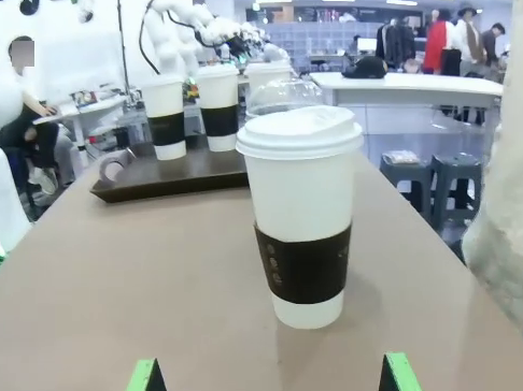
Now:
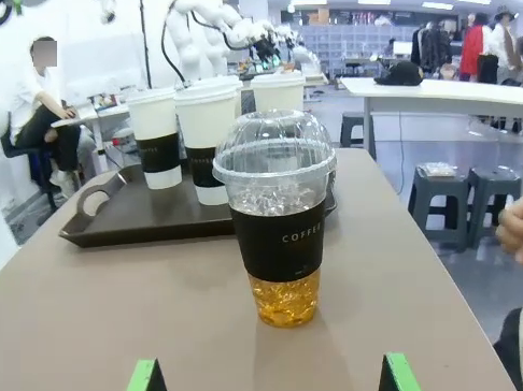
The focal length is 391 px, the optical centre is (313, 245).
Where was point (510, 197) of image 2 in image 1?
[471, 181]
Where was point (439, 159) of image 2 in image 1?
[403, 148]
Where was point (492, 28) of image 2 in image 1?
[455, 23]
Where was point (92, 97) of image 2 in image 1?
[73, 94]
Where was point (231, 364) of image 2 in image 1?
[259, 260]
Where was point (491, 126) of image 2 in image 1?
[454, 119]
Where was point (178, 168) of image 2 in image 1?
[183, 142]
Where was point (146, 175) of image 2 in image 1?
[156, 148]
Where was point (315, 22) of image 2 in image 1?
[280, 19]
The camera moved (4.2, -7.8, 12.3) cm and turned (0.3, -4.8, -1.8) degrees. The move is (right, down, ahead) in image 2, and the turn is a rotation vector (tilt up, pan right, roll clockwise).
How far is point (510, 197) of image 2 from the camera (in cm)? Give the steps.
Same point in image 1: (471, 181)
Lens distortion: too large to triangulate
Depth ≈ 208.3 cm
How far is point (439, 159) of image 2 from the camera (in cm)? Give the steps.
Same point in image 1: (403, 148)
Lens distortion: too large to triangulate
Depth ≈ 346.7 cm
